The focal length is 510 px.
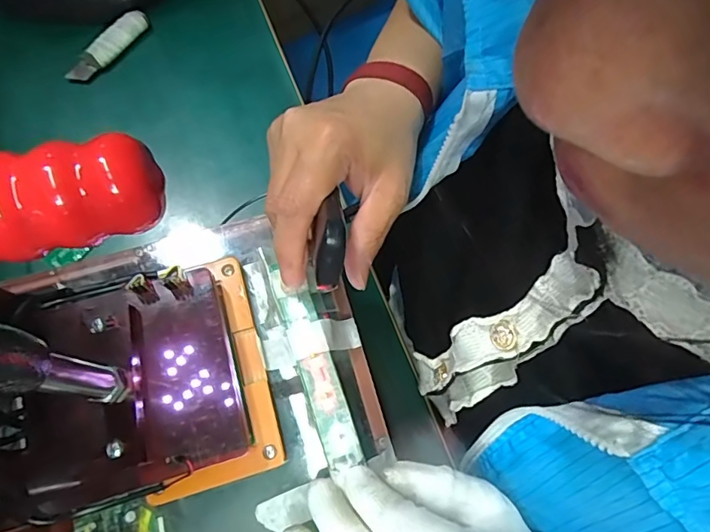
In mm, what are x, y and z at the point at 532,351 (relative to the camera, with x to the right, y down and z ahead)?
(88, 42, 251)

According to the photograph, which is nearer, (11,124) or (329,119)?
(329,119)

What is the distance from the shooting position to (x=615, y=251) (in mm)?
204

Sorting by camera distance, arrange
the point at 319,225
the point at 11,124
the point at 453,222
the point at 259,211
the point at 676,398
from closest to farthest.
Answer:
the point at 676,398 < the point at 319,225 < the point at 453,222 < the point at 259,211 < the point at 11,124

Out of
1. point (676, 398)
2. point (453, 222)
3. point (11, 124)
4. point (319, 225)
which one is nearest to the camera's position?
point (676, 398)

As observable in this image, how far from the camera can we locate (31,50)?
460 mm

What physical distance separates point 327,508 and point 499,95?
205 millimetres

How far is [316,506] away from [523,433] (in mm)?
111

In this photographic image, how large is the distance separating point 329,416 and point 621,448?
0.135 meters

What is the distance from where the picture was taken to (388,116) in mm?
280

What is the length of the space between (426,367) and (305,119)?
173 mm

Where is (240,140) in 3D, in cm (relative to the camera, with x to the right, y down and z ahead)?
(-10.3, -11.2, 45.3)

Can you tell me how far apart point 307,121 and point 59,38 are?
1.135 feet

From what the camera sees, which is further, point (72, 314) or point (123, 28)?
point (123, 28)

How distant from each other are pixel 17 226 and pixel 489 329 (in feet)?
0.725

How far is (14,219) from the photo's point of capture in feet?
0.294

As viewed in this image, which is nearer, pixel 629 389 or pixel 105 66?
pixel 629 389

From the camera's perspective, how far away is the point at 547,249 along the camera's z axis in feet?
0.787

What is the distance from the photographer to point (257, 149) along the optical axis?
1.492ft

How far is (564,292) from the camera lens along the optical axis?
0.238 m

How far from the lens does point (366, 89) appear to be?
299 millimetres

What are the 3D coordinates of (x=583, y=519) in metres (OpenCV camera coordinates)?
(0.110, 0.123, 0.245)

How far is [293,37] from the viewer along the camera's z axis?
4.354 ft
